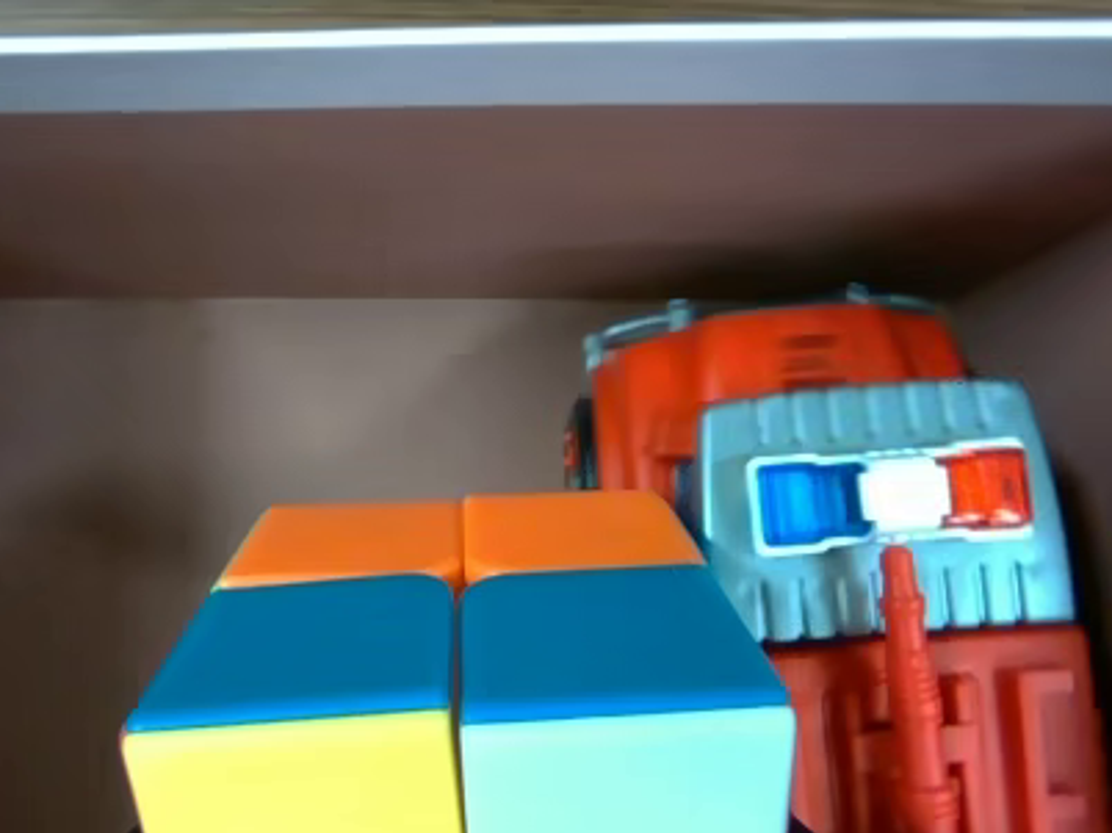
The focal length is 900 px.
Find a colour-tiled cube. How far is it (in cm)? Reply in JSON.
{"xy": [623, 696], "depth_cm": 6.8}
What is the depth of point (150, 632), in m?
0.174
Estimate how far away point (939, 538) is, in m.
0.107
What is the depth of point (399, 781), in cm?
6.9
